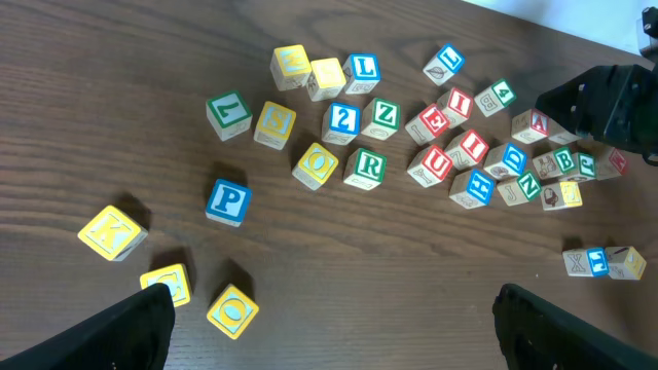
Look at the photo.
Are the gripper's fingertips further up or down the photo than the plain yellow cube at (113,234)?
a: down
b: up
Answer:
a
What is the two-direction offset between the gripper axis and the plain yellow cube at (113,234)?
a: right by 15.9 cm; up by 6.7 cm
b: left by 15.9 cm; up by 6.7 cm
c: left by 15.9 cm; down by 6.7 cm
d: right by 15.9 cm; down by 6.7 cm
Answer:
c
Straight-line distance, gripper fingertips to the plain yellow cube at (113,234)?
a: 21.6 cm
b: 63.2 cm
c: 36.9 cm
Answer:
a
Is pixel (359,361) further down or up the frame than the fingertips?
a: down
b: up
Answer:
a
